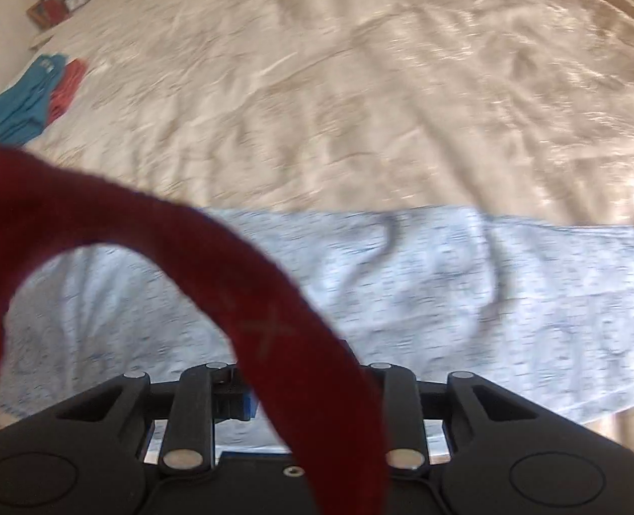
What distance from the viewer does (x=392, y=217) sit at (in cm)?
24.6

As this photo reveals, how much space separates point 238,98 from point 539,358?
0.35 m

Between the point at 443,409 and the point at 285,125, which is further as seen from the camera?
the point at 285,125

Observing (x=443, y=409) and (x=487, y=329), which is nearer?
(x=443, y=409)

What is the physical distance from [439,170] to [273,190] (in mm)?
128

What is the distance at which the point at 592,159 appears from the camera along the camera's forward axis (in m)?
0.24

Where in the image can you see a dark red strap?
(171, 235)

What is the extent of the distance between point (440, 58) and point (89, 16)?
3.359 feet

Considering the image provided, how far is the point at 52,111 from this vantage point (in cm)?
47.0

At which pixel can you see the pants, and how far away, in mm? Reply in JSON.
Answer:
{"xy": [467, 285], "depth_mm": 210}

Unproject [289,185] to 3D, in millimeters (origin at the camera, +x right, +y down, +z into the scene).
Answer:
(-22, -56, 290)

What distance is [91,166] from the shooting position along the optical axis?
1.184ft

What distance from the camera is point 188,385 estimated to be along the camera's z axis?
86 mm

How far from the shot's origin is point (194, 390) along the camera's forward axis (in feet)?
0.27

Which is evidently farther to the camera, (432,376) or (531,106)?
(531,106)

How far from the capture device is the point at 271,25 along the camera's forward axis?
44.5 centimetres

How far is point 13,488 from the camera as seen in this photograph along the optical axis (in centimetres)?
3.6

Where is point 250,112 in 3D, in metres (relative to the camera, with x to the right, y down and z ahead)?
(-0.063, -0.142, 0.345)

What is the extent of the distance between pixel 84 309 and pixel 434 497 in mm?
286
